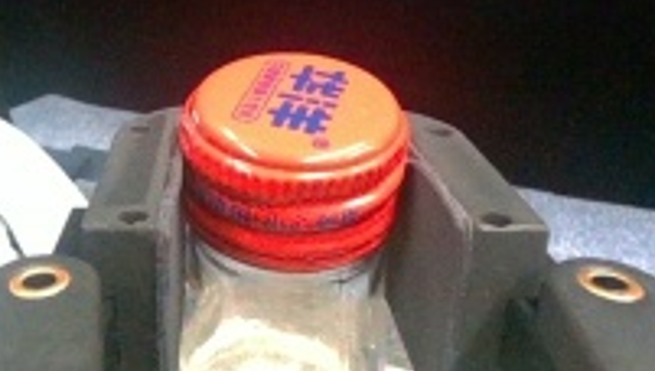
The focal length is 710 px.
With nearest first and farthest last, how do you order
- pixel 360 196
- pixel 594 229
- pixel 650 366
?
pixel 650 366
pixel 360 196
pixel 594 229

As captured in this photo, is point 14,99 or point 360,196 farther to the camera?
point 14,99

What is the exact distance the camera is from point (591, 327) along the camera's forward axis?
71 millimetres

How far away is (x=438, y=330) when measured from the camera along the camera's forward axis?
89mm

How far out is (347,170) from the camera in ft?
0.287

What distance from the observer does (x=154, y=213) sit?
7.8 centimetres

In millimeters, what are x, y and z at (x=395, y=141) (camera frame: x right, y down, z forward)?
(8, -6, 94)

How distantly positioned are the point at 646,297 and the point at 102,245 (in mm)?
56

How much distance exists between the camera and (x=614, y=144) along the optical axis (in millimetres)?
1264

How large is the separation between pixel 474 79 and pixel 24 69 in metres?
0.937

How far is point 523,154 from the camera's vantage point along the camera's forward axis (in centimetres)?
131.5

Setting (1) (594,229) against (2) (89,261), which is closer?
(2) (89,261)

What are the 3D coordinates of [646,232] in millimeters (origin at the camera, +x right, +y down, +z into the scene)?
(576, 84, 1406)

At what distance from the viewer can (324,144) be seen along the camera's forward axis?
8.9 cm

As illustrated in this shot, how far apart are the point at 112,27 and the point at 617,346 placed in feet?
4.540

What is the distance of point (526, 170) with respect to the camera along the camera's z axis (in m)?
1.335

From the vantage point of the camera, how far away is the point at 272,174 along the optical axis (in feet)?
0.282

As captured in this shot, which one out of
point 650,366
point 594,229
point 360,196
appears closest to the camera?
point 650,366

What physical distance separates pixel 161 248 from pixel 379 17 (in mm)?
1170

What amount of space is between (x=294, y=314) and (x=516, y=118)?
1.227m

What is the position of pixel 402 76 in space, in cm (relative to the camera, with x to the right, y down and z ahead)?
(12.5, -19.3, 126.8)

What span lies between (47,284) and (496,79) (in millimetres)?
1215
